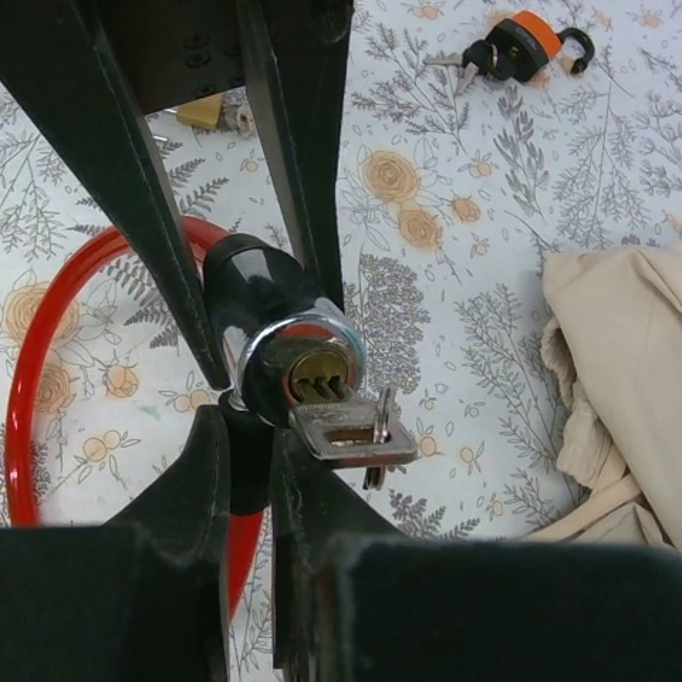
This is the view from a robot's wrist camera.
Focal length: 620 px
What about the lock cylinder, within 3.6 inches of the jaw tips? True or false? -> True.
